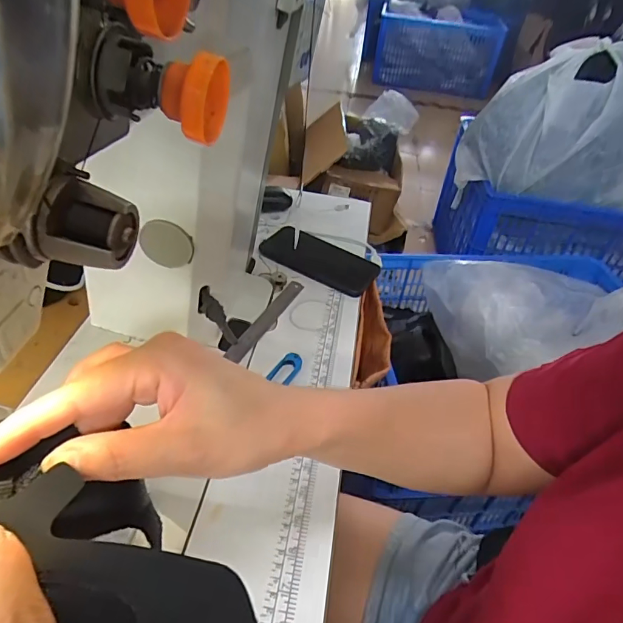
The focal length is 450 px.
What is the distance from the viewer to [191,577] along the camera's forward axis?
0.621ft

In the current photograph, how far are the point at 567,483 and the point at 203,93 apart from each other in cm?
28.5

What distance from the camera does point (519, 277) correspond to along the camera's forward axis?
926 mm

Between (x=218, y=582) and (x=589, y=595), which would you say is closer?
(x=218, y=582)

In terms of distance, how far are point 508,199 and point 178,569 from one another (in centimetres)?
141.3

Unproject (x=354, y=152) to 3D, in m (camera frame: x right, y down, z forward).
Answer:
(0.154, -0.572, 1.618)

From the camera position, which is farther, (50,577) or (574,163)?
(574,163)

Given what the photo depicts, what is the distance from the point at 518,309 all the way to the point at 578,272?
0.809 feet

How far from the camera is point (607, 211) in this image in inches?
55.42

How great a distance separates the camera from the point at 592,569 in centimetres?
22.1

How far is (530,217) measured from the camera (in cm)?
142.0

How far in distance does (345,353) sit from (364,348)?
0.258 ft

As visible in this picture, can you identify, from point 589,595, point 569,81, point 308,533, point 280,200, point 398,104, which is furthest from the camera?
point 398,104

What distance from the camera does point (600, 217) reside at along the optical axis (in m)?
1.416

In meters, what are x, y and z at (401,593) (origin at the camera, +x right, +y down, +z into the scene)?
(0.096, 0.299, 0.478)

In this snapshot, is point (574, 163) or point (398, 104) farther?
point (398, 104)

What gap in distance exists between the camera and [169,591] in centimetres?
18.1

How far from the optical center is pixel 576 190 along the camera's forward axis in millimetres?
1347

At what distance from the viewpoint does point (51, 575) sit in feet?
0.542

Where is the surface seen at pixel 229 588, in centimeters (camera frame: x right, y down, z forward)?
(-3.6, 12.2, 19.8)

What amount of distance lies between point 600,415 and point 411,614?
32.3 cm

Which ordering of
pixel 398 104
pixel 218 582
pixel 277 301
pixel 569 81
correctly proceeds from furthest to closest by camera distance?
pixel 398 104 → pixel 569 81 → pixel 277 301 → pixel 218 582

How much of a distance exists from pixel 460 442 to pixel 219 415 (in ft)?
0.670
